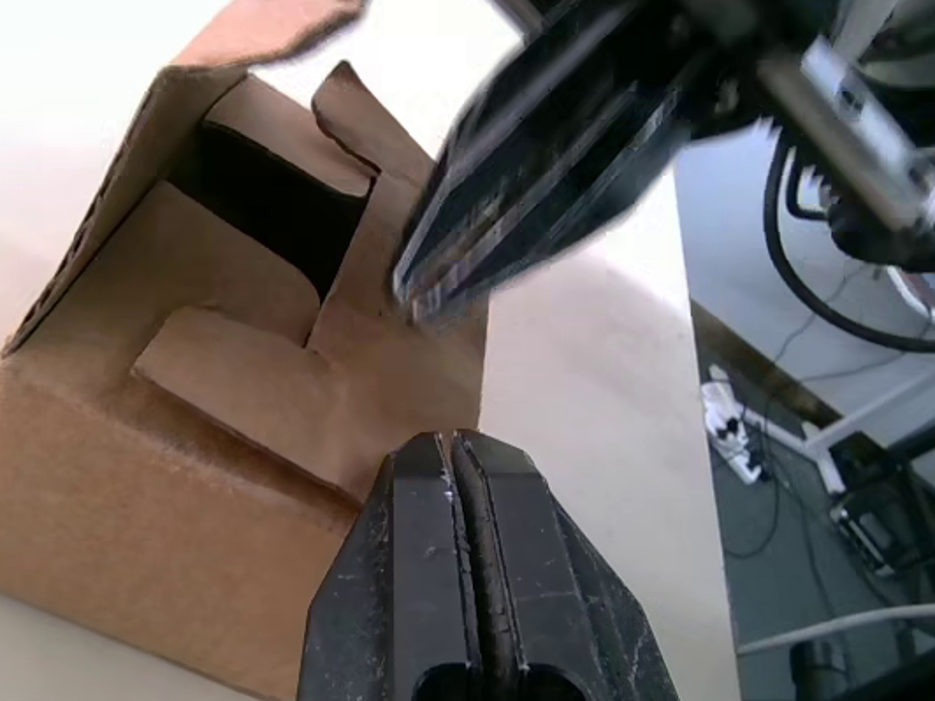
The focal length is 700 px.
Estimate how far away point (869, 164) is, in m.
0.119
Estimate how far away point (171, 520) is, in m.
0.098
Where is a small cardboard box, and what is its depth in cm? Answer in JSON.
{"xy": [211, 378], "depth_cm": 9.4}
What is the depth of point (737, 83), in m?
0.121
